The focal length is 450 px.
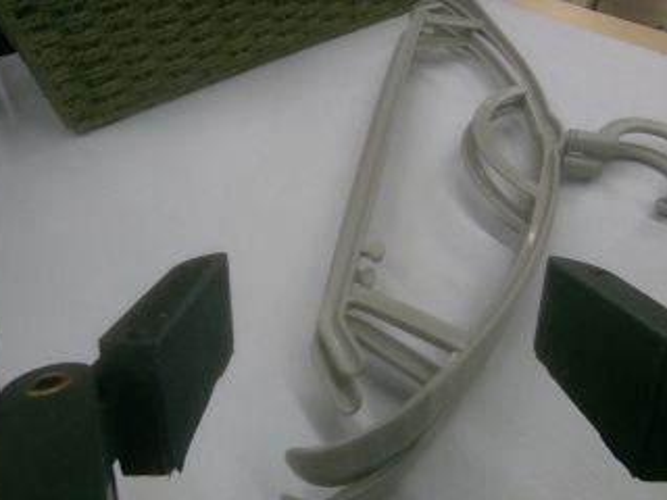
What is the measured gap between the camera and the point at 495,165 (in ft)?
0.789

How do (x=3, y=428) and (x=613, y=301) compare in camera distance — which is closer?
(x=3, y=428)

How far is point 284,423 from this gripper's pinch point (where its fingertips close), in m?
0.100

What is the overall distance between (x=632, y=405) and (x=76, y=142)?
1.191 feet

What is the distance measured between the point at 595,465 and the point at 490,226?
12.5 cm

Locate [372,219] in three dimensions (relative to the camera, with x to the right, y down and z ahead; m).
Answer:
(0.022, -0.017, 0.256)

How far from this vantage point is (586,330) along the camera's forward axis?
0.269 ft

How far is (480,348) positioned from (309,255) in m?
0.107

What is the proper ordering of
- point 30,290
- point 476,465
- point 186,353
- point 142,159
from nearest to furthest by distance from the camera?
1. point 186,353
2. point 476,465
3. point 30,290
4. point 142,159

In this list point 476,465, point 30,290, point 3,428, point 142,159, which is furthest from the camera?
point 142,159

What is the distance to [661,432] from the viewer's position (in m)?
0.067

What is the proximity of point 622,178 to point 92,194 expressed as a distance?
0.326 meters

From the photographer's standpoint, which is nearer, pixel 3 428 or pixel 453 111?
pixel 3 428

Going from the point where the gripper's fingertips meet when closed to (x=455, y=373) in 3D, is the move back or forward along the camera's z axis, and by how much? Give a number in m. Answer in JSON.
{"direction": "forward", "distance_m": 0.039}

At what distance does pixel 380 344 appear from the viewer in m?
0.181

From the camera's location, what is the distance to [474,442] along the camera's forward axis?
0.565ft

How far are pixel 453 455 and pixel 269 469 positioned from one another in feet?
0.228

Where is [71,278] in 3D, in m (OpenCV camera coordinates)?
(-0.140, 0.015, 0.244)

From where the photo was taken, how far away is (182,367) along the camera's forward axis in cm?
7.5

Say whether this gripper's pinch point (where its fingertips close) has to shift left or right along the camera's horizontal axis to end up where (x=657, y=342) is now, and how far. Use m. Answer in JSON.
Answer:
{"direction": "right", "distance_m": 0.038}

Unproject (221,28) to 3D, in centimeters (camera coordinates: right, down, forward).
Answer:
(-8.6, -17.3, 35.2)

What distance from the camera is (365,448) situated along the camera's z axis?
0.137 m

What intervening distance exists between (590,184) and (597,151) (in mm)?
20

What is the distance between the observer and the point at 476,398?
0.183 meters

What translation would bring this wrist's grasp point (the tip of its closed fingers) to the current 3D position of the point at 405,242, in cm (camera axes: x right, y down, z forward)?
(2.7, -1.0, 13.1)

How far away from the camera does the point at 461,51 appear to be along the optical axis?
1.251 ft

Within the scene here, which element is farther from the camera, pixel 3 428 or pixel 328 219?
pixel 328 219
